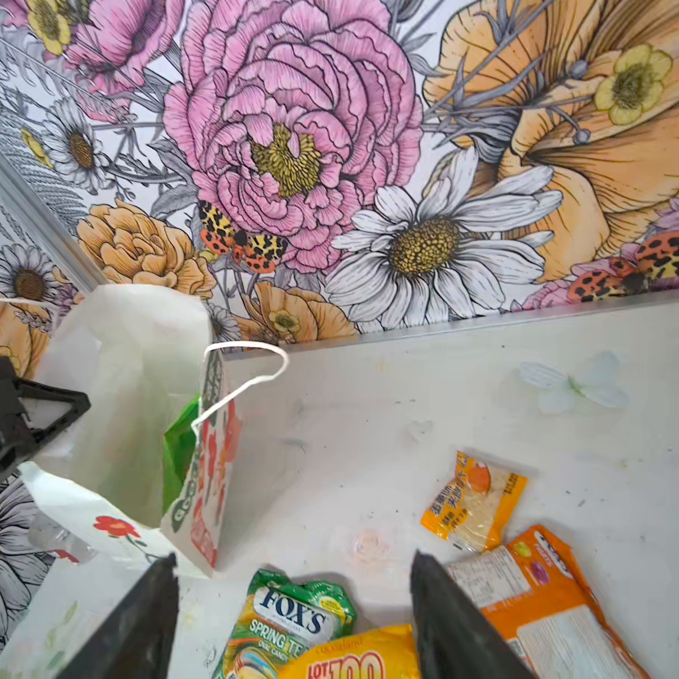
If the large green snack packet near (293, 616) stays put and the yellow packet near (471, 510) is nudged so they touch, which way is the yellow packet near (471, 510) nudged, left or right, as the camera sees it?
left
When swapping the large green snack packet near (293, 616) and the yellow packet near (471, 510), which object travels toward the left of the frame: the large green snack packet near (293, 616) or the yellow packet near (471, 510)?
the yellow packet
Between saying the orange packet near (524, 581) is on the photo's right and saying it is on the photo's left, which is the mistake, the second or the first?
the second
